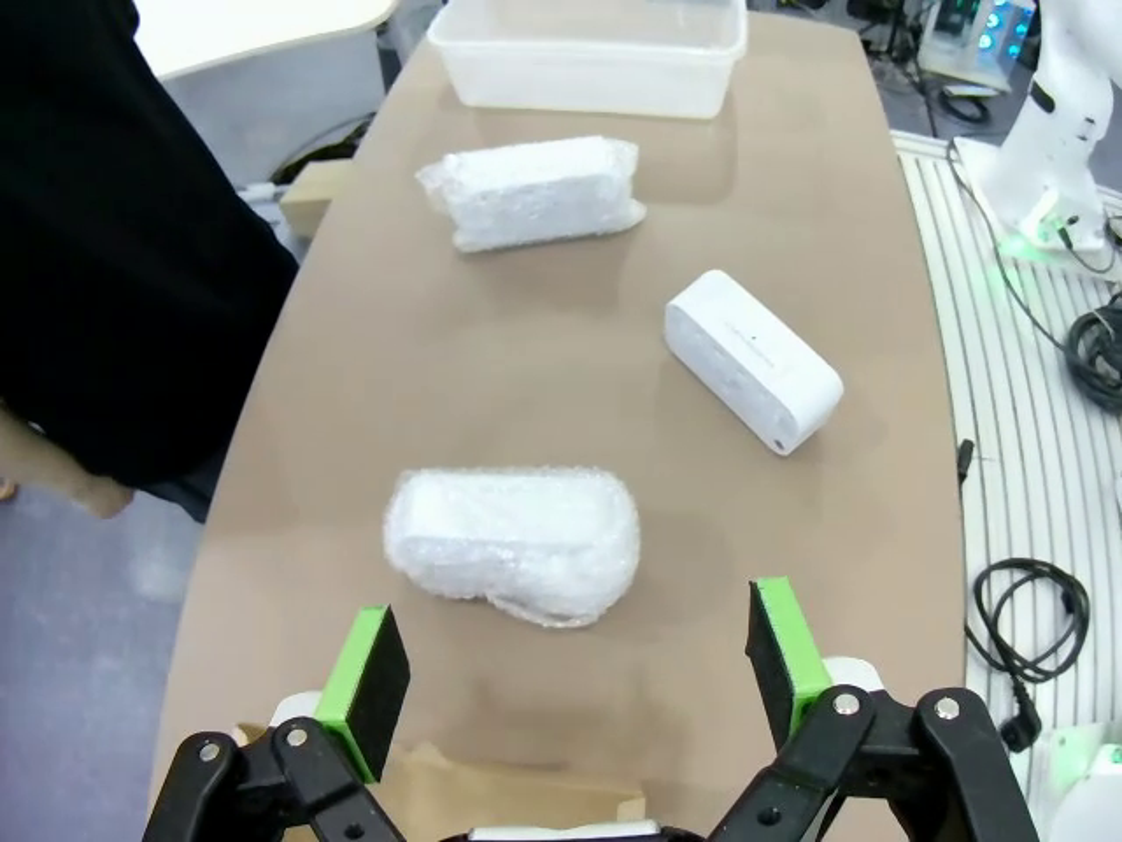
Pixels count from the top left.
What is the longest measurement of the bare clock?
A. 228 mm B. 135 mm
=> B
